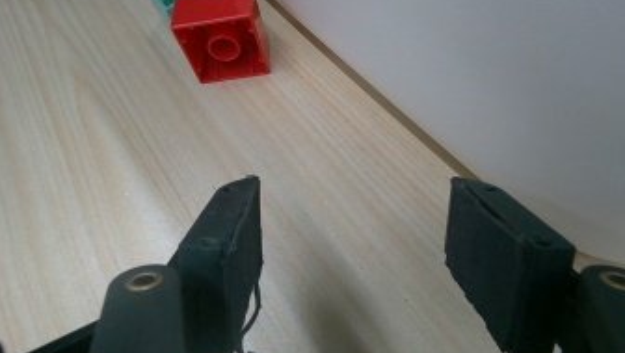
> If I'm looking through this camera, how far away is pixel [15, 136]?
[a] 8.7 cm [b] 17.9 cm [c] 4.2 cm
[b]
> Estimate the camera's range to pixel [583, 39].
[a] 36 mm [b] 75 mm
[b]
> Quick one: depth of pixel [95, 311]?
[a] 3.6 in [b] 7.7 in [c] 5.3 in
[c]
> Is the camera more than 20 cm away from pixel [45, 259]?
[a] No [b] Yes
[a]
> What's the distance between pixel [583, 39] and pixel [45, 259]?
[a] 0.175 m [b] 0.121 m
[a]
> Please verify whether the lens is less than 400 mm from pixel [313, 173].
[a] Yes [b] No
[a]
